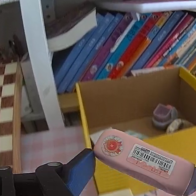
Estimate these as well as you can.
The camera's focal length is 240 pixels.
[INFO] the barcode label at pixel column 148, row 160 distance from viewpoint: 13.7 cm
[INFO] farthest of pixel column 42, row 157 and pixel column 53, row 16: pixel column 53, row 16
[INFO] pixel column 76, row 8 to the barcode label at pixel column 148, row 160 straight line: 60.7 cm
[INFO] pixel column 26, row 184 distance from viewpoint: 9.2 cm
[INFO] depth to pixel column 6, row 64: 52.8 cm
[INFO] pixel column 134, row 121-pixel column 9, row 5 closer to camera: pixel column 134, row 121
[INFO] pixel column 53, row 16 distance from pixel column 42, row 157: 43.3 cm
